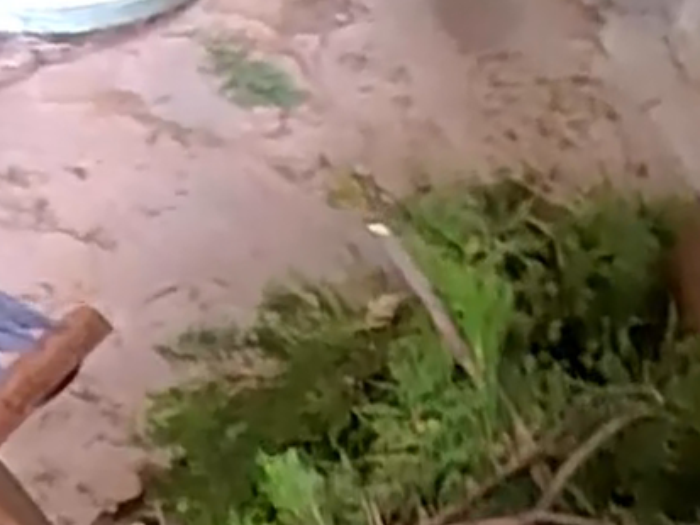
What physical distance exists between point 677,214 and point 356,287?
0.961ft

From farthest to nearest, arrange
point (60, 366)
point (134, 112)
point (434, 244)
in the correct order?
point (134, 112) → point (434, 244) → point (60, 366)

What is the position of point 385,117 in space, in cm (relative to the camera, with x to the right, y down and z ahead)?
(3.5, -14.5, 124.3)

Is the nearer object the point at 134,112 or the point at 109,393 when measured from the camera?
the point at 109,393

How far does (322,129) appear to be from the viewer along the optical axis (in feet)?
4.020

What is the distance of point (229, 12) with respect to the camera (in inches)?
53.36

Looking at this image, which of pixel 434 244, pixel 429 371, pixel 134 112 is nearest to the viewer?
pixel 429 371

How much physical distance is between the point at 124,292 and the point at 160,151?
0.176 m

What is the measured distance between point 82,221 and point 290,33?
0.341 meters

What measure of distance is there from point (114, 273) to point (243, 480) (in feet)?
0.950

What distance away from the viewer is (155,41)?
4.238 feet

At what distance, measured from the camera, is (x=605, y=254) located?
3.145 feet

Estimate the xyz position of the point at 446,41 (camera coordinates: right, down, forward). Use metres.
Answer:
(0.102, -0.236, 1.329)

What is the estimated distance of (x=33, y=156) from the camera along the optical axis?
3.752 feet

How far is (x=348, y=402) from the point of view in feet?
2.993

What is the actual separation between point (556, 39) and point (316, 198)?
35.6cm

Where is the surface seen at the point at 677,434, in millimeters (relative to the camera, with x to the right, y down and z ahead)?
(154, 81, 594)

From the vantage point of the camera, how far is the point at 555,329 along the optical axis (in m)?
0.898

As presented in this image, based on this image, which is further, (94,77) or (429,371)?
(94,77)

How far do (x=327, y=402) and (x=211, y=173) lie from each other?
335 mm

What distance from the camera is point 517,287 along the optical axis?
3.053ft

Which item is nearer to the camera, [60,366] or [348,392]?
[60,366]

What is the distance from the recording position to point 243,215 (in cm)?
111.3
